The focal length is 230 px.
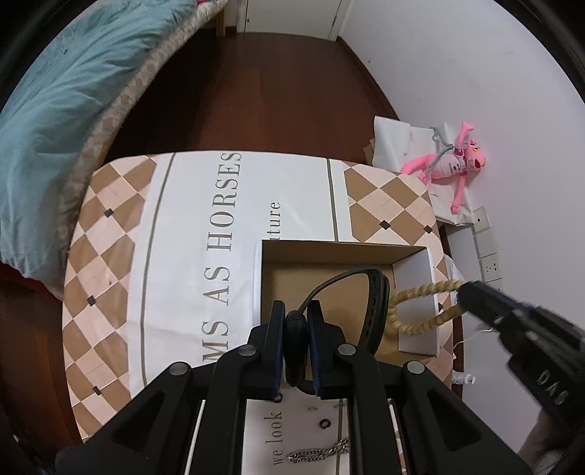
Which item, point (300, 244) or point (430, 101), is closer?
point (300, 244)

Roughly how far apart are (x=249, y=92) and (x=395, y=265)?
3.815 ft

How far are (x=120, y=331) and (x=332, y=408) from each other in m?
0.26

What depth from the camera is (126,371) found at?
0.579ft

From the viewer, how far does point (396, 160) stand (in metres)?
0.69

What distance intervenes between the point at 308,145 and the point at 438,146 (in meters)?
0.56

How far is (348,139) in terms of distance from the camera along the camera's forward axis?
967 mm

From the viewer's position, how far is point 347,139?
0.97m

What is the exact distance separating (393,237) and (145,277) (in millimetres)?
324

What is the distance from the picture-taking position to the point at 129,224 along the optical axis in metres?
0.23

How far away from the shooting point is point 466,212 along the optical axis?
2.112ft

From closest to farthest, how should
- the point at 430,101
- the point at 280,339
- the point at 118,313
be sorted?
1. the point at 280,339
2. the point at 118,313
3. the point at 430,101

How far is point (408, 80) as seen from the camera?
0.82 meters

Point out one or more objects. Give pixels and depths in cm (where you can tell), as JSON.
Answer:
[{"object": "cardboard box", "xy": [271, 292], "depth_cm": 23.8}, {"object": "black watch band", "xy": [373, 311]}, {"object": "bench", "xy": [110, 227], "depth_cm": 22.3}]

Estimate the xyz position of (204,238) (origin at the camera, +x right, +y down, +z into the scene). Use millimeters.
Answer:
(-104, -12, 245)

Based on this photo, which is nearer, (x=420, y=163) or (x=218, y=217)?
(x=218, y=217)

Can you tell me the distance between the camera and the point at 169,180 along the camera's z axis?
10.15 inches

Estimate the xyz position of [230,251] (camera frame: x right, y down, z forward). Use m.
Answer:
(-0.073, 0.003, 0.246)
